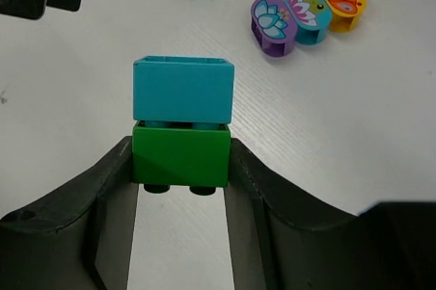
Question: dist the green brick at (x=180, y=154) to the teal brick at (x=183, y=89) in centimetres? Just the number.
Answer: 2.1

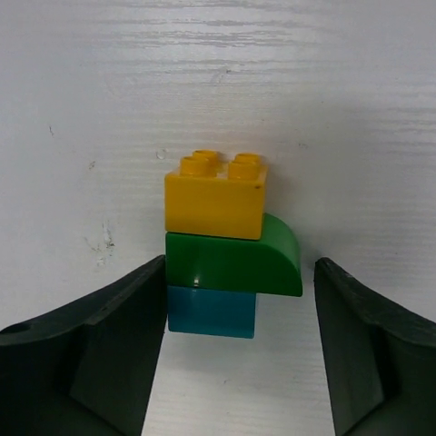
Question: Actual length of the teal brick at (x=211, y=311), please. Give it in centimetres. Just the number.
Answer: 3.1

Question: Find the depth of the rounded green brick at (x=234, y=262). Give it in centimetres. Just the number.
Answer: 11.7

